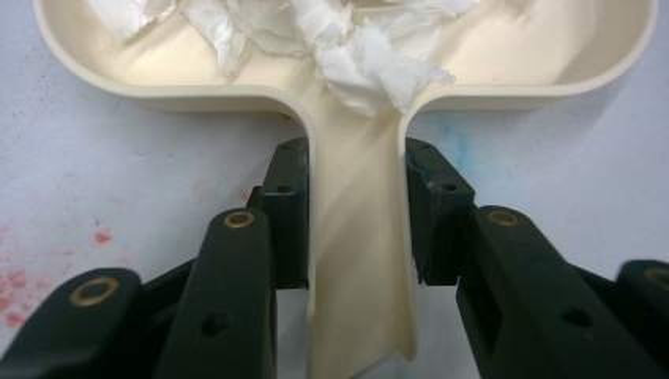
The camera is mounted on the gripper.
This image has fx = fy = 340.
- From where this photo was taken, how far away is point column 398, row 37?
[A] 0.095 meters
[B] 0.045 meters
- A
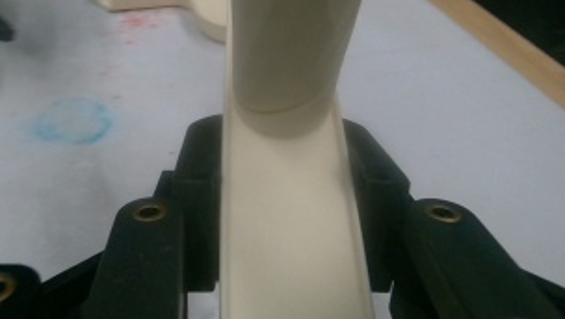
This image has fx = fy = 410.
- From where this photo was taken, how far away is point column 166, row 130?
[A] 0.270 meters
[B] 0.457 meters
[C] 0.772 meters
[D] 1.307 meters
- A
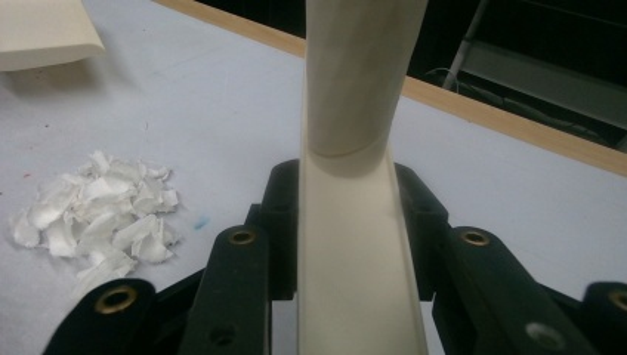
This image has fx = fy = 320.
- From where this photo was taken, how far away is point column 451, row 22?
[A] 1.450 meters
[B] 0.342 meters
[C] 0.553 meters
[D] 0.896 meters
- A
